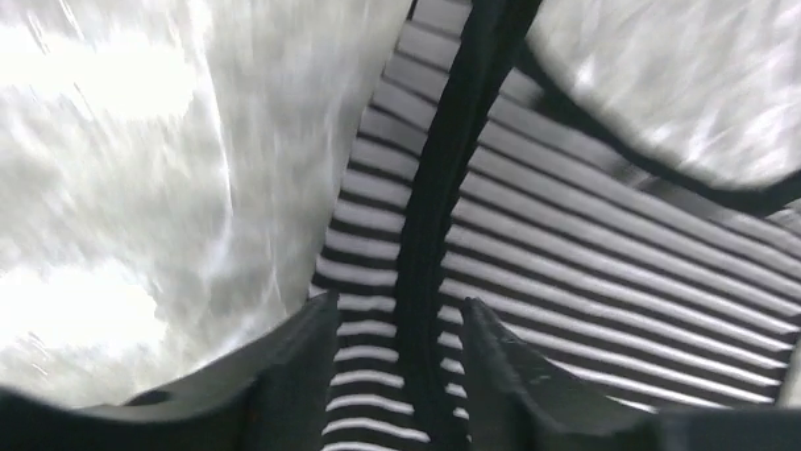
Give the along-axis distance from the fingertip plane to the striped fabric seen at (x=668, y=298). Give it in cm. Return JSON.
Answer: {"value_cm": 4.6}
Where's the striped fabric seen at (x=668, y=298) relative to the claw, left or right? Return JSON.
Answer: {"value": "right"}
